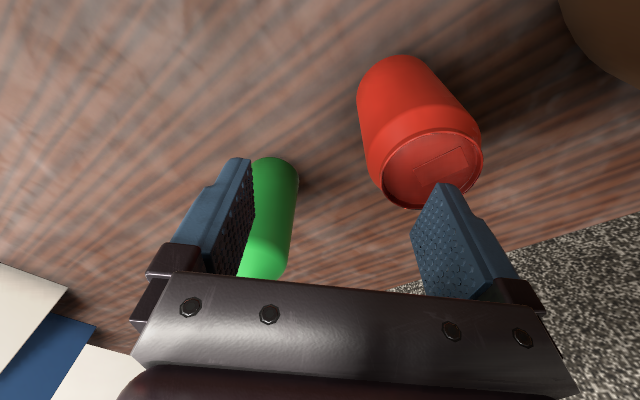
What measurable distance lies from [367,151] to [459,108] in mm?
48

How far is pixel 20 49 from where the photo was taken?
20.3cm

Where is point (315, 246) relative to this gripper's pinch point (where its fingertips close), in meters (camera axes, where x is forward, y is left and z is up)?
(0.234, 0.016, -0.065)

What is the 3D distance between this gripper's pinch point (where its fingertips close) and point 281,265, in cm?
9.0

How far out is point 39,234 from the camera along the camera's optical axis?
36.7 cm

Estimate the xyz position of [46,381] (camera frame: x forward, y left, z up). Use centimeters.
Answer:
(50.9, 53.9, -35.8)

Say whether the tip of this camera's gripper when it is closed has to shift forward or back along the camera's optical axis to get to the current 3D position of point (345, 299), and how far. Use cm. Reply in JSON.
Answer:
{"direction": "back", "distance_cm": 6.7}

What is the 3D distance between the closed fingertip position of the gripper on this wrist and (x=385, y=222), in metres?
0.210

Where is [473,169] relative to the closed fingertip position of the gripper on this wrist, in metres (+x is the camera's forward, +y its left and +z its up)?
(0.001, -0.069, 0.016)

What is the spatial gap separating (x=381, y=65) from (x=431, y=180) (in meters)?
0.097

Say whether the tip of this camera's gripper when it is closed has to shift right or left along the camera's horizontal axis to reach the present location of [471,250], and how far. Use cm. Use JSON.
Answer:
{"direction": "right", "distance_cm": 4.4}

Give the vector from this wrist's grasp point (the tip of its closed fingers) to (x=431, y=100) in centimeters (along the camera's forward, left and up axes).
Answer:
(-0.5, -4.5, 4.9)

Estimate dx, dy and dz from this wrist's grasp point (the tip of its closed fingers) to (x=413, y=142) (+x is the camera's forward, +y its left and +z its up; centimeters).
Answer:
(-0.9, -3.4, 2.7)

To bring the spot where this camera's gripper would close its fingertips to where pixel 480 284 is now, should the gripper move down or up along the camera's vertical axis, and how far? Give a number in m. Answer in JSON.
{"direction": "down", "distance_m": 0.027}

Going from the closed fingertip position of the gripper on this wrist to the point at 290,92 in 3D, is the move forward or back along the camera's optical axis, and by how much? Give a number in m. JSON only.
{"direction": "forward", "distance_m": 0.087}

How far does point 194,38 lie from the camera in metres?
0.193

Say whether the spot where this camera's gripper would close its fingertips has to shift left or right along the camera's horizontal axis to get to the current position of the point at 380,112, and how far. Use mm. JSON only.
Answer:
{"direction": "right", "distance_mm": 24}

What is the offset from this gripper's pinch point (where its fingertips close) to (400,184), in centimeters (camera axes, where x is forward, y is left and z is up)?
(0.8, -3.4, 0.9)

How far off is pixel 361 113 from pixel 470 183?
81 mm

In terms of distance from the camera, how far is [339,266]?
0.398 metres
